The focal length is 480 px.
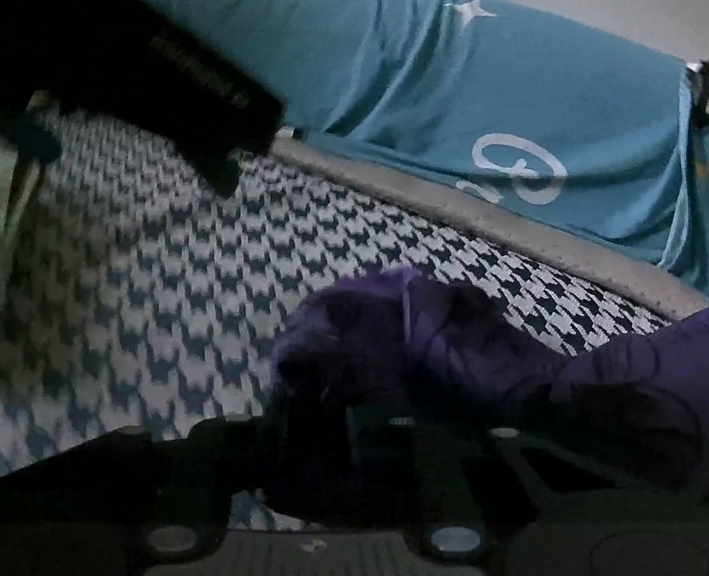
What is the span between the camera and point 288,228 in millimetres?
304

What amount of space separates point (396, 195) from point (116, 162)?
0.232 metres

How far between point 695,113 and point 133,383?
0.380m

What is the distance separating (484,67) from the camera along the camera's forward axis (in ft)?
1.112

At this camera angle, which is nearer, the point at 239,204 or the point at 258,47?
the point at 239,204

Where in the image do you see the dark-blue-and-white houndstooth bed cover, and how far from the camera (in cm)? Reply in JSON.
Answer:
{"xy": [179, 300], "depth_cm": 23.3}

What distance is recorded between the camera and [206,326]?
0.729 ft

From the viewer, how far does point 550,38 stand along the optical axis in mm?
314

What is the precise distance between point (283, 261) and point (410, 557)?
0.230m

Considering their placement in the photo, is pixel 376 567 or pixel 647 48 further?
pixel 647 48

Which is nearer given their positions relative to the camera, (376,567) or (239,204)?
(376,567)

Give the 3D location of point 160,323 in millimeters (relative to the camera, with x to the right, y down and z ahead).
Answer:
(-92, 17, 219)

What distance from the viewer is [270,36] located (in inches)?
16.66

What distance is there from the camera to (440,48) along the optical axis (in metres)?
0.351

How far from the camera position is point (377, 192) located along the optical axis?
35.5cm

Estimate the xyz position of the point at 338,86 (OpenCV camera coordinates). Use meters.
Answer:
(-0.012, -0.176, 0.398)

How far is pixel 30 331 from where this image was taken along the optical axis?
0.197 metres

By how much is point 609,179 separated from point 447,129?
13.2 centimetres
